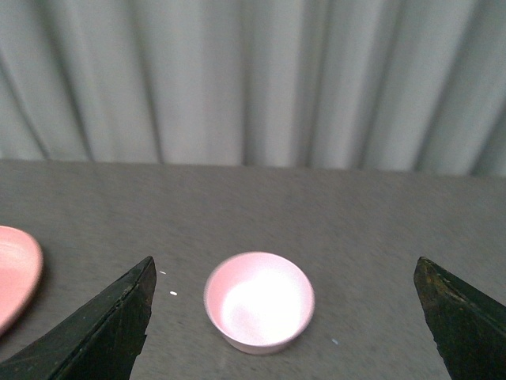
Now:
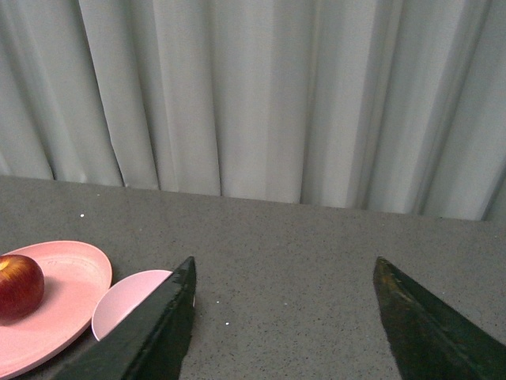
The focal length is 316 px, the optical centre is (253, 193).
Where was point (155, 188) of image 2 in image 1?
[84, 159]
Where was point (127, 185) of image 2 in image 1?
[51, 158]
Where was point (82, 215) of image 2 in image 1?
[0, 195]
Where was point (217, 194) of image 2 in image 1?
[155, 161]
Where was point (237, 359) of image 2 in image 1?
[186, 327]
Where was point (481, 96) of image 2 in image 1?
[411, 48]
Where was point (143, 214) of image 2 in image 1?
[73, 189]
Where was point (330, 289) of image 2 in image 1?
[276, 247]
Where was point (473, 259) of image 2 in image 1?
[406, 206]
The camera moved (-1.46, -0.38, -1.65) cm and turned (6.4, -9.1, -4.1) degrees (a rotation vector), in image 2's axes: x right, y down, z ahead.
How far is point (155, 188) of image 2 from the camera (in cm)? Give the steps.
Same point in image 1: (84, 159)
Lens distortion: small
With the camera's turn undone = (84, 159) rotated by (-6.4, 9.1, 4.1) degrees = (146, 186)
Parallax in x = 146 - 155 = -9 px, too small to triangulate
Depth: about 72.2 cm
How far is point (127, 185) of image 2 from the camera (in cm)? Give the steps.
Same point in image 1: (51, 158)
Lens distortion: small
With the camera's turn undone = (51, 158) rotated by (-6.4, 9.1, 4.1) degrees = (118, 183)
Parallax in x = 118 - 127 = -9 px, too small to triangulate
Depth: about 71.8 cm
